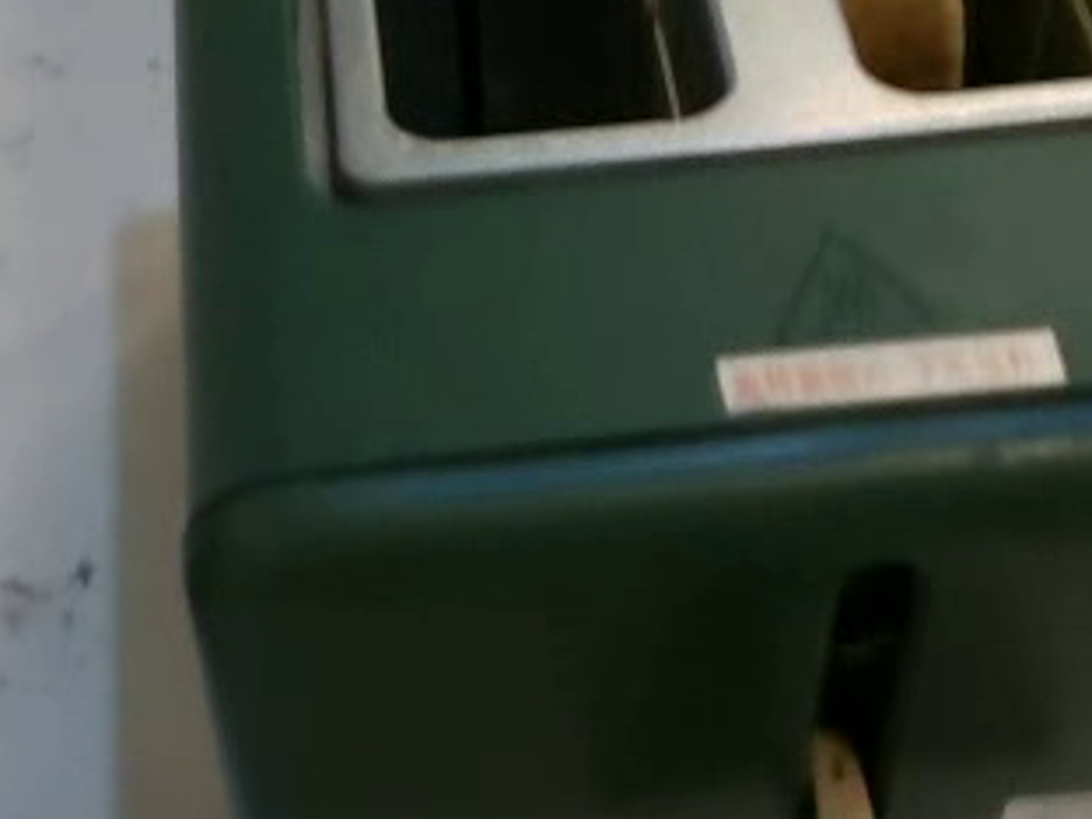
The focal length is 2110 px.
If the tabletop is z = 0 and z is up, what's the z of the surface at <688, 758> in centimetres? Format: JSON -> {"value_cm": 12.1}
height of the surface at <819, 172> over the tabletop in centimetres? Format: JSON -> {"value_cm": 16.3}
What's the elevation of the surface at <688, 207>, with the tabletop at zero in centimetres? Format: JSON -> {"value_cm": 16.3}
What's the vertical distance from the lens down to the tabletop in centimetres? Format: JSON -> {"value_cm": 30.4}
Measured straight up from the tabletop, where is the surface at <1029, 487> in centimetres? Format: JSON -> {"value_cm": 15.7}
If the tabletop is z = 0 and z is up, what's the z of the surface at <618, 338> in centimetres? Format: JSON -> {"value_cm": 16.2}
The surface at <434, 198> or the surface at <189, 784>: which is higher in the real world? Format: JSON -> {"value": "surface at <434, 198>"}
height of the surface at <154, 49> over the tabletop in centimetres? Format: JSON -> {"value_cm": 0.0}
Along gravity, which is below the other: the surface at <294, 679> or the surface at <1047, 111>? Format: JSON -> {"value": "surface at <294, 679>"}
